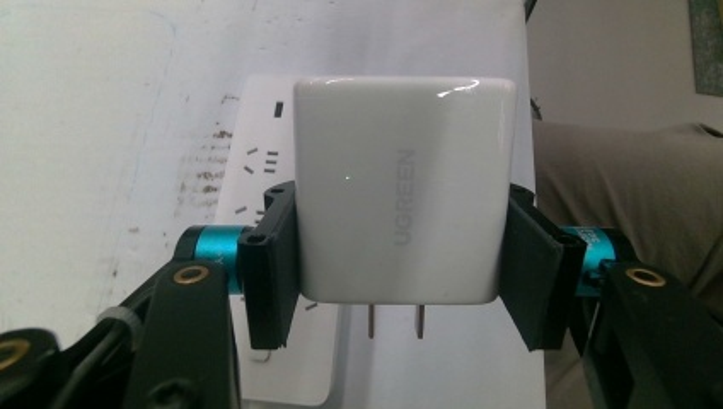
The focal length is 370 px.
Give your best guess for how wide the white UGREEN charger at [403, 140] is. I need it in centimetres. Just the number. 5.0
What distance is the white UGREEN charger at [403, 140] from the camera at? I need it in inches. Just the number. 3.3
